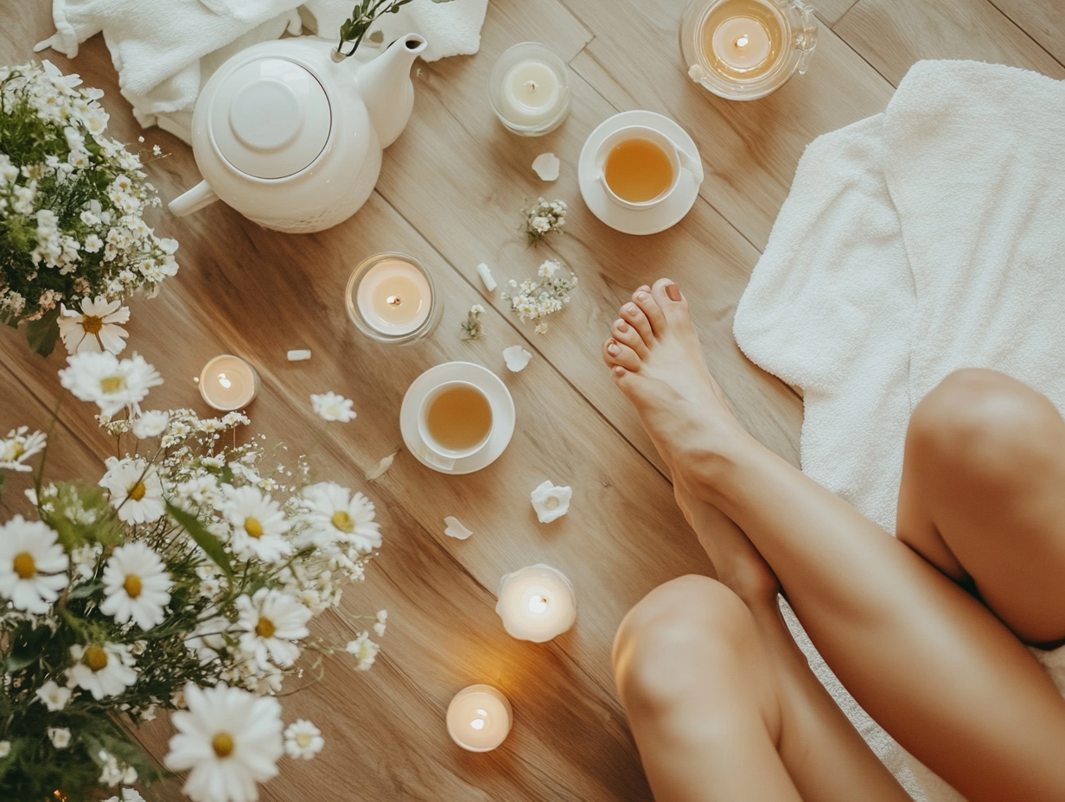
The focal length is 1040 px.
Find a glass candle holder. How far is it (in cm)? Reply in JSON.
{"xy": [393, 298], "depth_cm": 97.8}
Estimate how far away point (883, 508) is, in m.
0.991
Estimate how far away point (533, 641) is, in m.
0.990
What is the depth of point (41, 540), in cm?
60.1
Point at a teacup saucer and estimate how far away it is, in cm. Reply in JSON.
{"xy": [633, 215], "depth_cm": 99.4}
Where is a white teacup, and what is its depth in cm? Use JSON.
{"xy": [666, 148], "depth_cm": 98.2}
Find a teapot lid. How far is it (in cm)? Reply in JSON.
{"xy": [271, 117], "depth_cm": 83.4}
